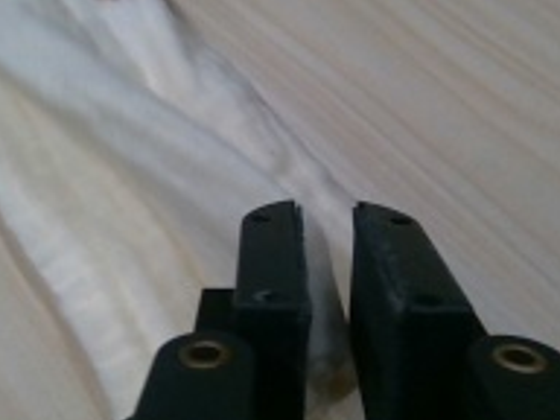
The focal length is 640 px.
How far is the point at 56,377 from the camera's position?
14.4 cm

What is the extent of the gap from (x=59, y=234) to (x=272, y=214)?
8.3 cm

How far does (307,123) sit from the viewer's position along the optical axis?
17.9 centimetres

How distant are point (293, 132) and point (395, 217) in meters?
0.080

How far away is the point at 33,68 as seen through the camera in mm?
179

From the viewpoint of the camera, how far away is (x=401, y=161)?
0.173 metres

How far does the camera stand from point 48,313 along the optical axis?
0.496ft

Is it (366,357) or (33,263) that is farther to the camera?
(33,263)

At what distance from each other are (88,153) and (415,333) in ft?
0.402

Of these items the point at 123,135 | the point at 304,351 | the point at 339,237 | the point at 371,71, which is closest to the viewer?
the point at 304,351

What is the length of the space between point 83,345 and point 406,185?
91 millimetres

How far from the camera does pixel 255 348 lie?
7.5 cm

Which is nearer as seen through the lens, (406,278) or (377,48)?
(406,278)

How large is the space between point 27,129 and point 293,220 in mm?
111

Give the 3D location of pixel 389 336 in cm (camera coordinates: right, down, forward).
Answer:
(1.3, 1.5, 7.7)

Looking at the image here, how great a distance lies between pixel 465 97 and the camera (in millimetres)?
184

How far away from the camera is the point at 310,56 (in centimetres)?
19.1

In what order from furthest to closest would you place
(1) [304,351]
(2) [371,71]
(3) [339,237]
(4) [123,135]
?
(2) [371,71]
(4) [123,135]
(3) [339,237]
(1) [304,351]

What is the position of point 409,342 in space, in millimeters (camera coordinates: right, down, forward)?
(15, 15, 74)

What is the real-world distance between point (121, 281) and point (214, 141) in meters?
0.041

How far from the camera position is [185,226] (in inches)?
6.27

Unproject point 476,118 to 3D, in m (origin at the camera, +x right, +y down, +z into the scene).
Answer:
(0.055, -0.026, 0.180)
